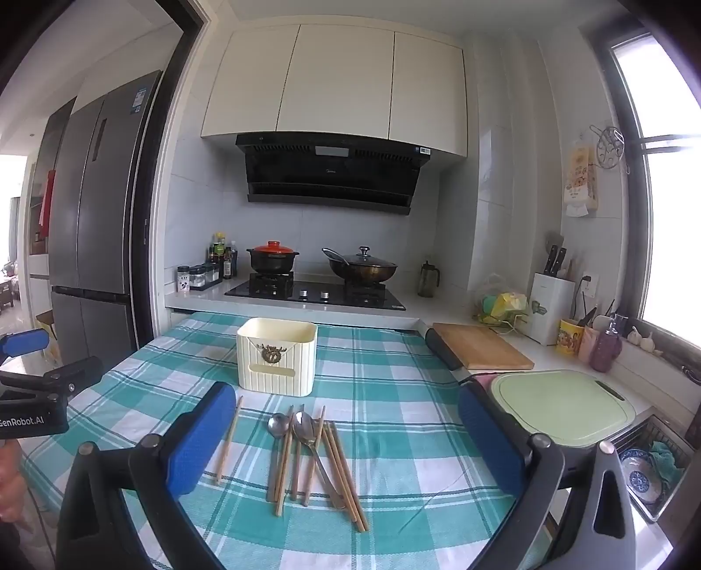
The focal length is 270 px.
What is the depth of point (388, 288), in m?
1.56
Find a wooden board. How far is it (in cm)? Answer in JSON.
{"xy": [478, 347], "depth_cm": 67.5}
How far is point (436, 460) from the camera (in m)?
0.37
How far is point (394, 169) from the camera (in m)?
1.22
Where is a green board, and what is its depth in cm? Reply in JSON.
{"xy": [563, 404], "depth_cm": 38.7}
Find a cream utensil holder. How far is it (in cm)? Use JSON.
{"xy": [276, 351], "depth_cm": 50.4}
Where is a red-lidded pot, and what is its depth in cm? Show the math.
Pixel: (274, 258)
Edges: (251, 257), (294, 257)
Size in pixels = 294 - 251 = 43 px
Real size: about 20.0 cm
Distance from the camera = focal length * real size / size in pixels = 270 * 20.0 / 43 = 125.6 cm
